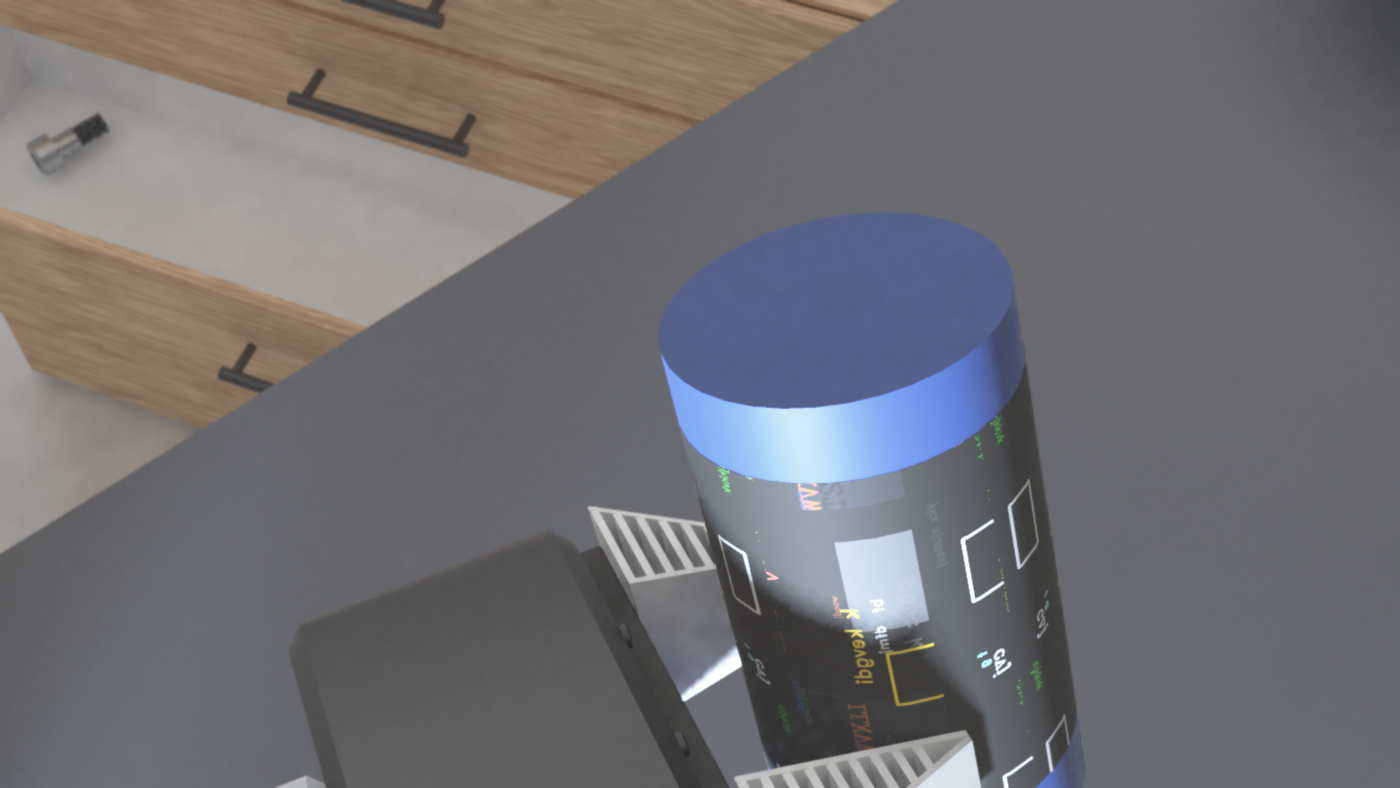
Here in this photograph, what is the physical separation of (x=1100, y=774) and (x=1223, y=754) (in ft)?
0.149

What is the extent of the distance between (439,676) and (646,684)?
0.040 meters

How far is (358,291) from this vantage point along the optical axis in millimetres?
1695

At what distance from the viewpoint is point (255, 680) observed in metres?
0.793

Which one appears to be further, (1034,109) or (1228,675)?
(1034,109)

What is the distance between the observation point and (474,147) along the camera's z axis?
156.6 centimetres

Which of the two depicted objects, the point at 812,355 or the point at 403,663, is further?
the point at 403,663

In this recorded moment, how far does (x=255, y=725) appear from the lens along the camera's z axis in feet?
2.569

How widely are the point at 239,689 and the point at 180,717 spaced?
0.023 metres

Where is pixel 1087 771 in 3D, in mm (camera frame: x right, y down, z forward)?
(139, 136, 763)

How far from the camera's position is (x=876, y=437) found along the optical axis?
0.341m

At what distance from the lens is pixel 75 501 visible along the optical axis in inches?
75.49

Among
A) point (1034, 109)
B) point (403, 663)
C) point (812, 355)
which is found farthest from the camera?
point (1034, 109)

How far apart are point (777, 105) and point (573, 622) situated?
567 mm

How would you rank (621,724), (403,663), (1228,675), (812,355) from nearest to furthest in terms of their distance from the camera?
(812,355) < (621,724) < (403,663) < (1228,675)

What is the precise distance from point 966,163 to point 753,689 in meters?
0.556

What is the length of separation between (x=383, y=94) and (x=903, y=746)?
49.04 inches

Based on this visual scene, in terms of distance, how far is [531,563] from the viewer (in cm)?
41.9

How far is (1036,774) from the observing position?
391 millimetres

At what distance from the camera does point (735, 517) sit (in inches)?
14.22

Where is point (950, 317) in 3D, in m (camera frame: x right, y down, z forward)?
(0.041, -0.013, 0.351)

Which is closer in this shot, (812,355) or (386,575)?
(812,355)

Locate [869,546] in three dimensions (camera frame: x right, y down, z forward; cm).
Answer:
(2.8, 2.5, 35.2)
